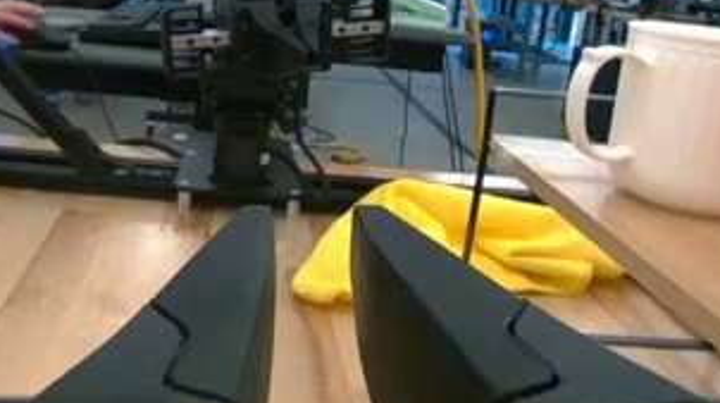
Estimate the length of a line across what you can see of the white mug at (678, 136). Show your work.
Real size: about 9.1 cm
Edges: (668, 206), (696, 27)
Size in pixels = sqrt((696 - 668)^2 + (206 - 27)^2) = 181 px
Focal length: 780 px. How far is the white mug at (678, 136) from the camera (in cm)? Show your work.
Depth = focal length * real size / size in pixels = 780 * 9.1 / 181 = 39.2 cm
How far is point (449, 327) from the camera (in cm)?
7.1
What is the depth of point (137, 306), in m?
0.549
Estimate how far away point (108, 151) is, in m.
0.840
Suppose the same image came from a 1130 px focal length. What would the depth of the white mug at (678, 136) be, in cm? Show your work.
Depth = focal length * real size / size in pixels = 1130 * 9.1 / 181 = 56.8 cm
